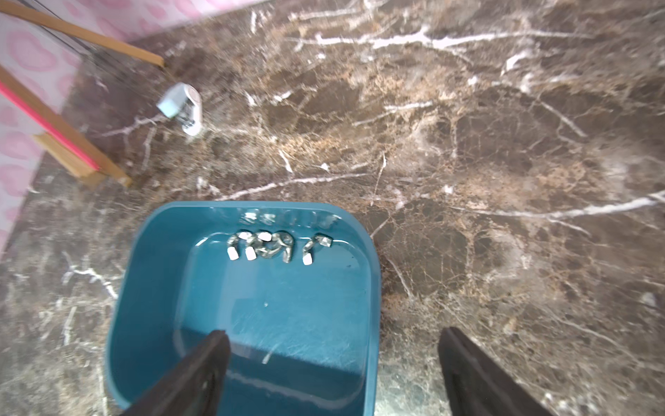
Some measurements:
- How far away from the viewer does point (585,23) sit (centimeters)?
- The camera is 21.6 centimeters from point (585,23).
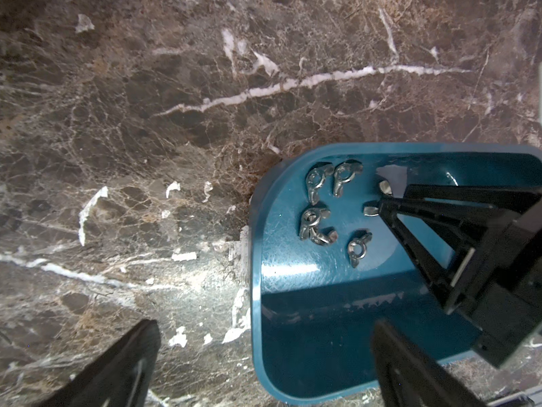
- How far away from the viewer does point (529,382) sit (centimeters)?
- The camera is 39.0 centimeters from point (529,382).
